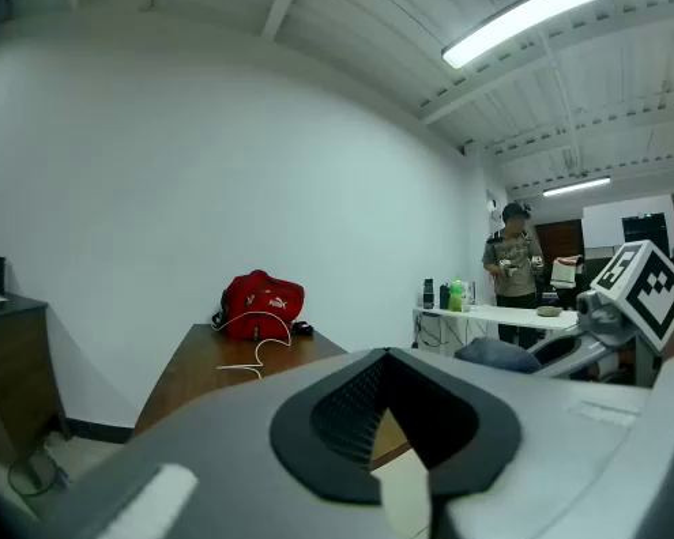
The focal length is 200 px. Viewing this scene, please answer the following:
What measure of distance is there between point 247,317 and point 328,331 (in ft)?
2.009

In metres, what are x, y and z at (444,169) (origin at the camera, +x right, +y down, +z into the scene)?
(1.265, -1.214, 2.077)

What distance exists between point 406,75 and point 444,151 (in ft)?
3.496

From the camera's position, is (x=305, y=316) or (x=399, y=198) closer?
(x=305, y=316)

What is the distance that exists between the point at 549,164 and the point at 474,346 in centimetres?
445.3

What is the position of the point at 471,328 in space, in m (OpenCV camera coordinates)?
(1.378, 0.657, 1.834)

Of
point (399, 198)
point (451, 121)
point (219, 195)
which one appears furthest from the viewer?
point (451, 121)

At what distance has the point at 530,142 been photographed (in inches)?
74.37

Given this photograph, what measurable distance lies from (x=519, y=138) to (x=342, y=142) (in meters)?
2.785

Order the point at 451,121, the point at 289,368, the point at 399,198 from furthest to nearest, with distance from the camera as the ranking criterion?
the point at 451,121
the point at 399,198
the point at 289,368

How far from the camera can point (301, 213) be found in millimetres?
1272

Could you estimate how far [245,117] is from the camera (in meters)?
1.088

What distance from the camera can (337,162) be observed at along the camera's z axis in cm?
139.4

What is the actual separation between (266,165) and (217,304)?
32.85 inches

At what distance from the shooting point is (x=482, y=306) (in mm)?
1495

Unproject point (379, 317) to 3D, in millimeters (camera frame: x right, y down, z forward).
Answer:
(314, 375, 1538)

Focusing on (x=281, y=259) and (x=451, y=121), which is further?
(x=451, y=121)

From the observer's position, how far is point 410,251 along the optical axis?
172.2 cm

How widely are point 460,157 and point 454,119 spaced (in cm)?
58.6

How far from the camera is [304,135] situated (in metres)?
1.273

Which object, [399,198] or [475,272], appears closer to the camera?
[399,198]

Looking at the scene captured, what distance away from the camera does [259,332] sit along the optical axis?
853 mm

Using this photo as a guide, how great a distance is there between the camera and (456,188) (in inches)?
86.51
